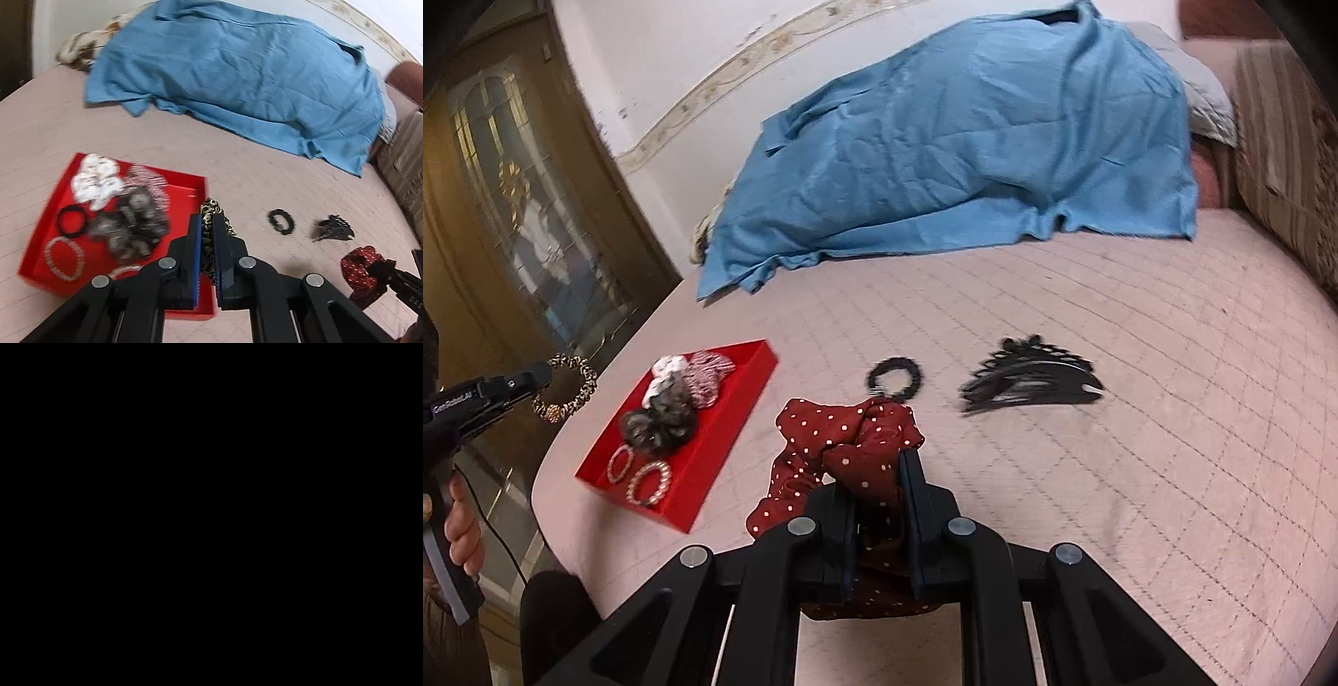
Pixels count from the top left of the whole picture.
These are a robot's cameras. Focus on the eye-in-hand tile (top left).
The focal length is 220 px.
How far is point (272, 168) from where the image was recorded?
0.51 metres

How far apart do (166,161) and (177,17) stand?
594mm

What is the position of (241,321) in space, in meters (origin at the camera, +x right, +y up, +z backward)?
(0.040, -0.195, -0.231)

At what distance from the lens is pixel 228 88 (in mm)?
558

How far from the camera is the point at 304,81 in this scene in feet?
1.79

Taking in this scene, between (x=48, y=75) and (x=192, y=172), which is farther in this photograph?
(x=48, y=75)

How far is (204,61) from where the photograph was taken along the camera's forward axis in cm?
54.8

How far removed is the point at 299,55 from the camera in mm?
539

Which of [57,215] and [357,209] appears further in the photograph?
[357,209]

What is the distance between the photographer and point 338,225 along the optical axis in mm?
370

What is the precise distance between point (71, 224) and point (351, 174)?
0.76m

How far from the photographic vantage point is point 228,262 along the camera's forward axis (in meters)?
0.08

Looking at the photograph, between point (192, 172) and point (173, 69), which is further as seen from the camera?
point (173, 69)

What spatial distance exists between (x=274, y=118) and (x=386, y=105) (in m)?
0.51

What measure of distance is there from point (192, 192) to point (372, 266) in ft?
1.02

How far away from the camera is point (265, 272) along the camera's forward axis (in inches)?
2.85

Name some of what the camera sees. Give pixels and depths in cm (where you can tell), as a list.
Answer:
- red tray [44,241]: 21.5 cm
- leopard-print scrunchie [214,210]

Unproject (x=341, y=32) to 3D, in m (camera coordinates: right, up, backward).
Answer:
(0.583, 0.610, -0.678)
